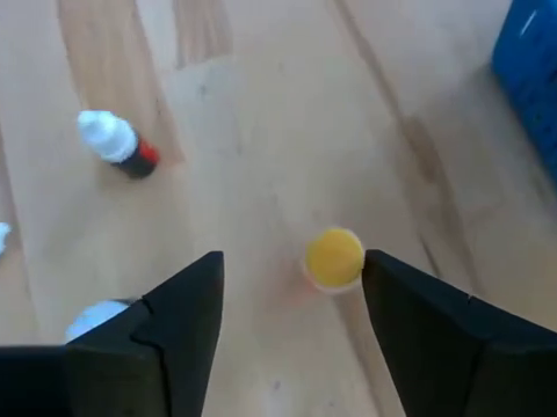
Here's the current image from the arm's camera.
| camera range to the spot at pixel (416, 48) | 182 mm |
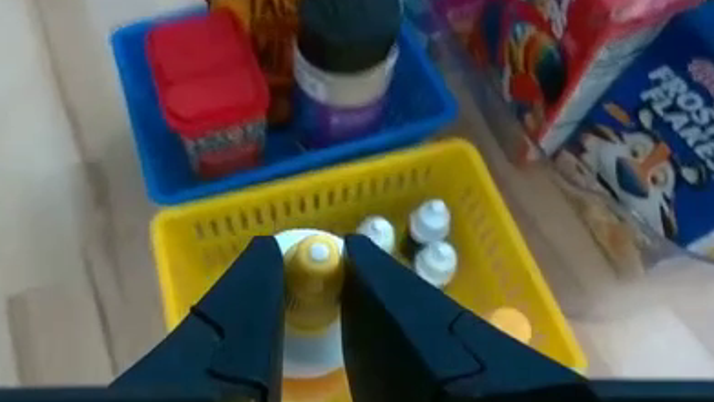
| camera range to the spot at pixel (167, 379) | 58 mm |
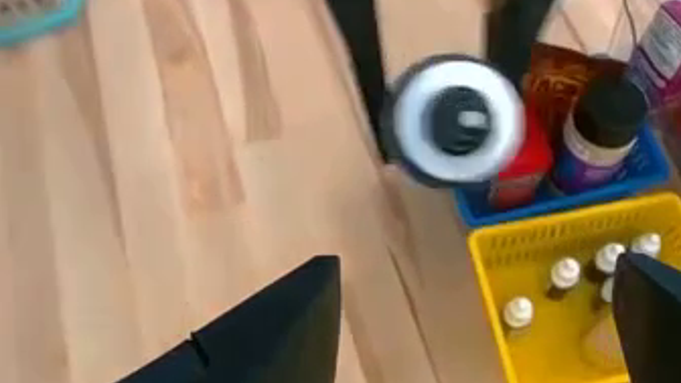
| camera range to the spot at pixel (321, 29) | 577 mm |
